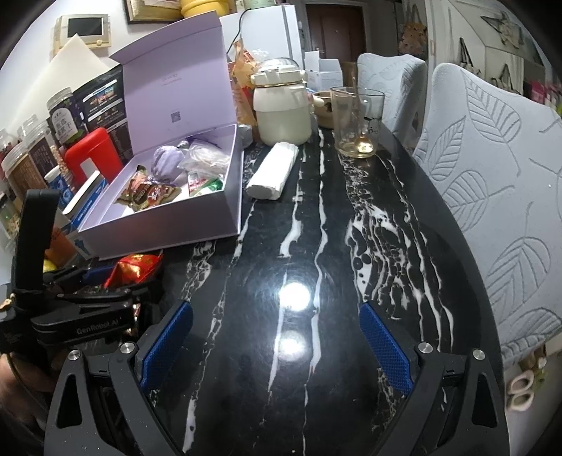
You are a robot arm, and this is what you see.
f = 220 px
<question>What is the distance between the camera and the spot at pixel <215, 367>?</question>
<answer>approximately 5.5 in</answer>
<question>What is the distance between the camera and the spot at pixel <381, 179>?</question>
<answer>approximately 10.6 in</answer>
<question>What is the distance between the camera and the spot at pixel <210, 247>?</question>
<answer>approximately 8.9 in</answer>
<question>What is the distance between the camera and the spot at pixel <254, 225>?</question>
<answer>approximately 9.4 in</answer>
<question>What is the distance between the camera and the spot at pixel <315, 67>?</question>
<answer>approximately 23.2 in</answer>
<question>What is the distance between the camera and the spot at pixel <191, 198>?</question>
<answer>approximately 7.6 in</answer>
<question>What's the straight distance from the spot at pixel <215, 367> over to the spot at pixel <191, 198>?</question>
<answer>approximately 5.9 in</answer>
